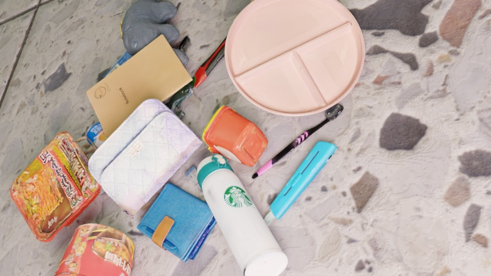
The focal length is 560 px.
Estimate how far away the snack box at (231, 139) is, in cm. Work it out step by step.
Edges: (208, 121), (261, 155)
Actual size ≈ 10.6 cm
Size in pixels = √((261 - 208)² + (155 - 121)²) = 63 px
Distance from the camera = focal length · actual size / size in pixels = 560 · 10.6 / 63 = 94.2 cm
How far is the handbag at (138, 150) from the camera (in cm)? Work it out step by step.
Edges: (179, 118), (106, 194)
Actual size ≈ 19.3 cm
Size in pixels = √((179 - 106)² + (194 - 118)²) = 105 px
Distance from the camera = focal length · actual size / size in pixels = 560 · 19.3 / 105 = 102.9 cm
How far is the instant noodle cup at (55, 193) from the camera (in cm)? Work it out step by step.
Edges: (88, 157), (25, 220)
Actual size ≈ 18.2 cm
Size in pixels = √((88 - 25)² + (220 - 157)²) = 89 px
Distance from the camera = focal length · actual size / size in pixels = 560 · 18.2 / 89 = 114.5 cm
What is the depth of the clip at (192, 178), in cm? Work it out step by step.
Edges: (195, 165), (200, 191)
Actual size ≈ 4.8 cm
Size in pixels = √((200 - 195)² + (191 - 165)²) = 26 px
Distance from the camera = focal length · actual size / size in pixels = 560 · 4.8 / 26 = 103.4 cm
